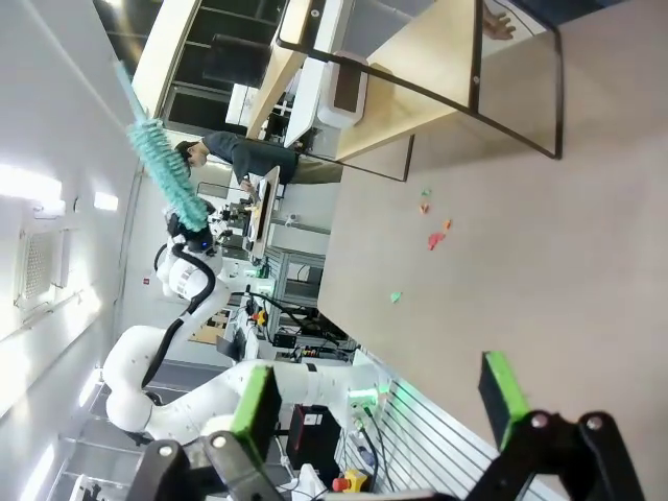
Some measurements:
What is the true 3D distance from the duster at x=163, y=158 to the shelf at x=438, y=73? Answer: 0.558 meters
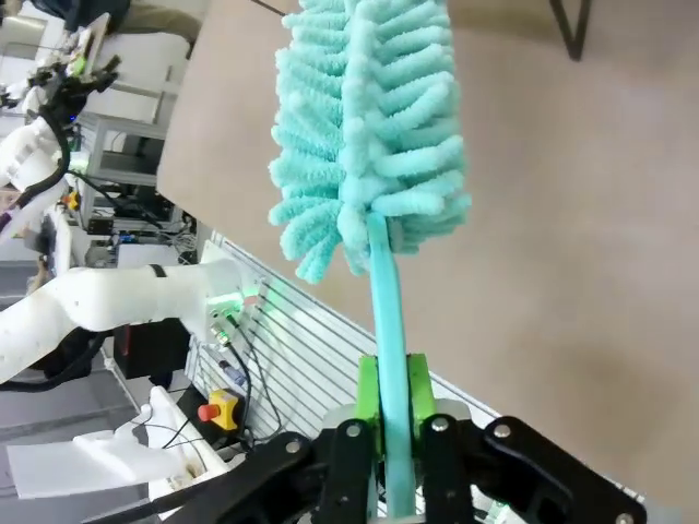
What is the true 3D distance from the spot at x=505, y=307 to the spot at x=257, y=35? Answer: 0.606 meters
